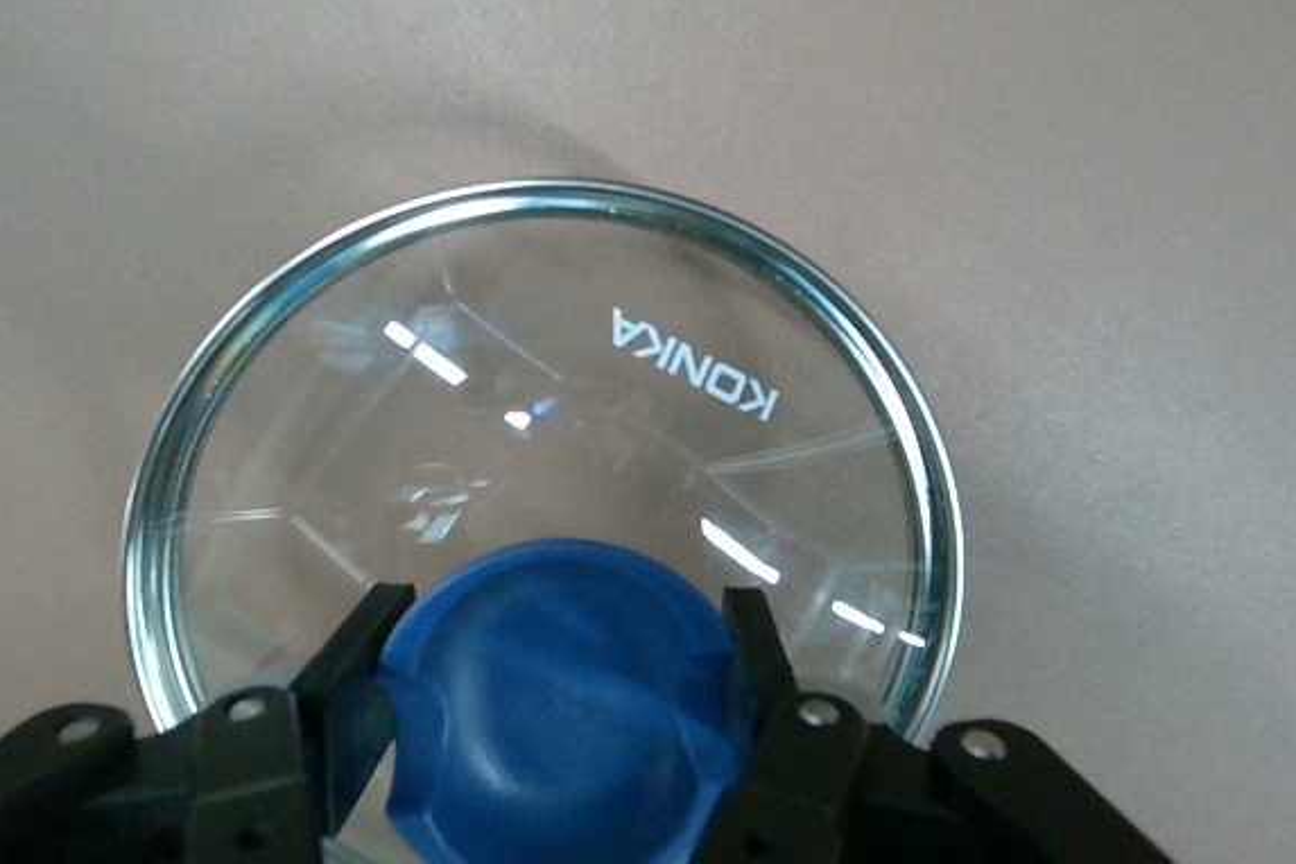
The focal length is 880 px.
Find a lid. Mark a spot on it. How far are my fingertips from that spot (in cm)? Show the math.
Where the fingertips would meet: pixel (565, 662), depth: about 16.4 cm
Lid: pixel (500, 365), depth: about 22.7 cm
Forward = object depth - fingertip depth = 22.7 - 16.4 = 6.3 cm
Right of the fingertips: about -2.0 cm
Down from the fingertips: about -5.3 cm
Straight-line distance = sqrt(forward^2 + right^2 + down^2) = sqrt(6.3^2 + (-2.0)^2 + (-5.3)^2) = 8.5 cm
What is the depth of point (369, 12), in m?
0.22
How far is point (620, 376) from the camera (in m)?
0.23
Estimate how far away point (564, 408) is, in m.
0.23
